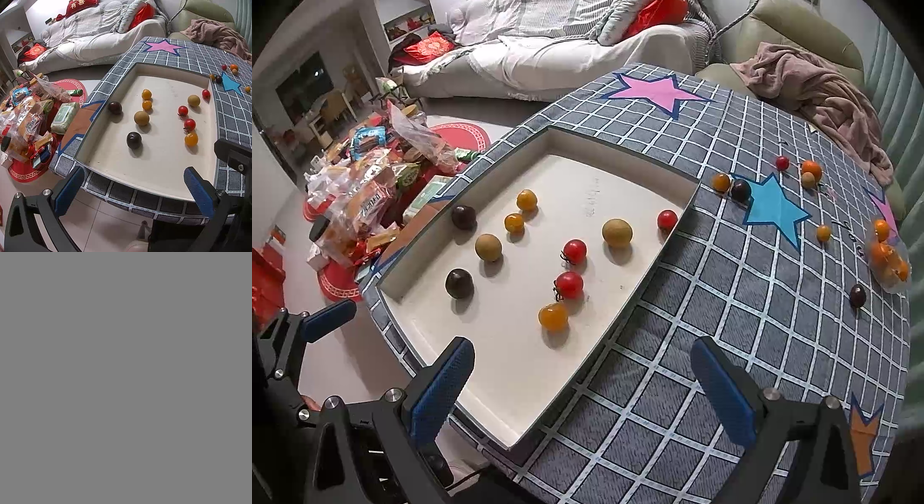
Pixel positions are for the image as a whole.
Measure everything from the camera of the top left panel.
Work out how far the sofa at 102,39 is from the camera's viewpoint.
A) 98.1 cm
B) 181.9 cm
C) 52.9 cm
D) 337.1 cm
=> A
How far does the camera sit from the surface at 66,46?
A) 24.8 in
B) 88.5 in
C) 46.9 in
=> C
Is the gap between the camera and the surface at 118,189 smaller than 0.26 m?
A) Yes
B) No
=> A
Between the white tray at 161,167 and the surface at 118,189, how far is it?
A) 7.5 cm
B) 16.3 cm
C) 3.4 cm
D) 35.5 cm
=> A
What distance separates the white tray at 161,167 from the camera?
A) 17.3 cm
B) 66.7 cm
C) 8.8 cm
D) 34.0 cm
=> A
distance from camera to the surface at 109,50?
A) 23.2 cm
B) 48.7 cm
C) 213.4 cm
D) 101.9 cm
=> D
